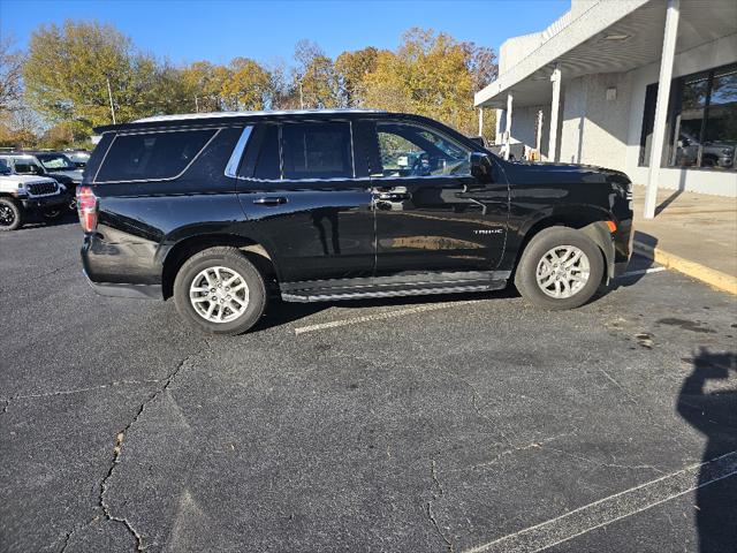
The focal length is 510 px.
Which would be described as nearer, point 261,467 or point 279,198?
point 261,467

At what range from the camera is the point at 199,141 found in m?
4.57

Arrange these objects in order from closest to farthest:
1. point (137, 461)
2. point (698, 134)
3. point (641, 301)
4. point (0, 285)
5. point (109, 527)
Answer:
point (109, 527) < point (137, 461) < point (641, 301) < point (0, 285) < point (698, 134)

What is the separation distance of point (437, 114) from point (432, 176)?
3540 centimetres

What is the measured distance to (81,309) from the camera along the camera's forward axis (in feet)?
18.9

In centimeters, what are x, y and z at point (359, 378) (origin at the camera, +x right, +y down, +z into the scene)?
(-6, 76, 382)

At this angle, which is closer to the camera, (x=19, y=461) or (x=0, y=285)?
(x=19, y=461)

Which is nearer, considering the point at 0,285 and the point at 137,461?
the point at 137,461

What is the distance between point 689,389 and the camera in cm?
348

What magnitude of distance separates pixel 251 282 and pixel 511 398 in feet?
8.11

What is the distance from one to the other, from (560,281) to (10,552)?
4.61m

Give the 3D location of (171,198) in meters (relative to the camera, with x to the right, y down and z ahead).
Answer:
(-1.71, -0.67, 4.44)

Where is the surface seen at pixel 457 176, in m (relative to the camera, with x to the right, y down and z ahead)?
(0.83, -0.92, 4.75)

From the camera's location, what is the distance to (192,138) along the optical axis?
4.57 metres

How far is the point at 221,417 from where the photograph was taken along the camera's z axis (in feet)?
10.9

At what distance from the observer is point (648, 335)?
4445 mm

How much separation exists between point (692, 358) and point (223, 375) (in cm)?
362

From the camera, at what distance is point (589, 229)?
5082 mm

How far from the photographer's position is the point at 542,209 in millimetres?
4867

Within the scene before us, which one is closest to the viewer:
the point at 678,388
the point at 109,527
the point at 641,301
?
the point at 109,527

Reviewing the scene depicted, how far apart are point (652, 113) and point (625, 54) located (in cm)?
281

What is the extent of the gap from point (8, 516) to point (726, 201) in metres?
13.5

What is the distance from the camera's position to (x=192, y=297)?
4.63m
